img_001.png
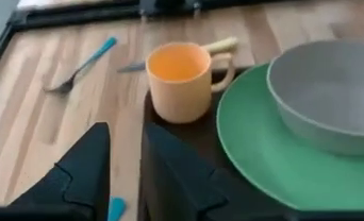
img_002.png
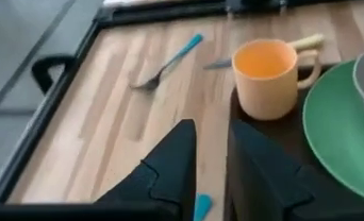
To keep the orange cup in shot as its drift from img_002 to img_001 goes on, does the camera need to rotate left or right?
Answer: left
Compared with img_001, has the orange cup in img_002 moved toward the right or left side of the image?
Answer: right
